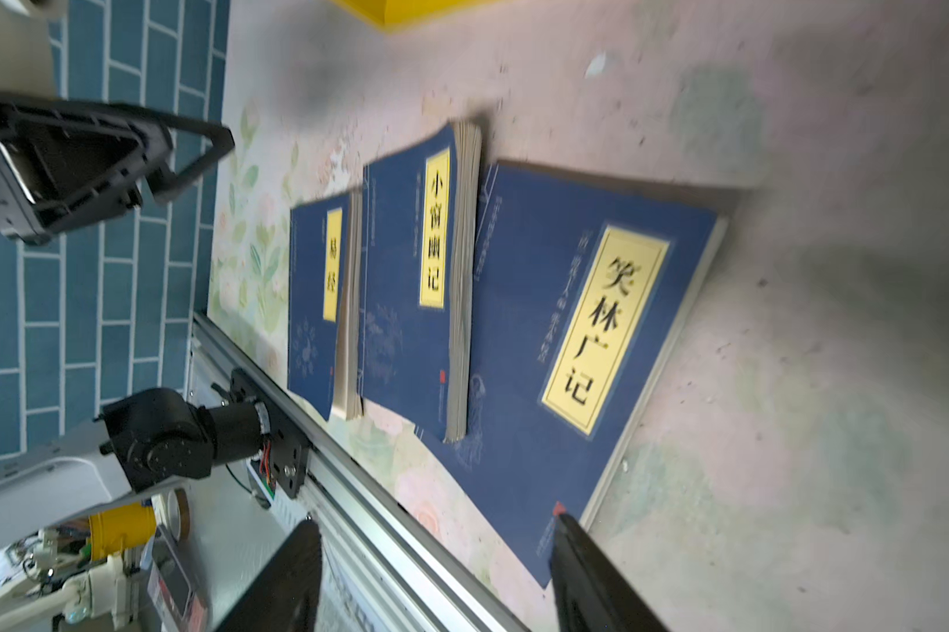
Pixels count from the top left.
Determine if the end effector, advanced 20 inches along its pointing direction, would still be short of the navy book located at (317, 278).
Answer: No.
Determine if the end effector, advanced 9 inches along its pointing direction, would still be short of the yellow title label located at (631, 254).
Answer: No.
How far must the end effector travel sideways and vertically to aim directly at the yellow title label located at (631, 254)? (Unit: inches) Answer in a sentence.
Answer: Slide 3.8 inches right and 1.1 inches up.
What left-right shift would put the TCP in line with the navy book located at (317, 278)? (Unit: inches) Tell me briefly.
Answer: Approximately 4.1 inches left.
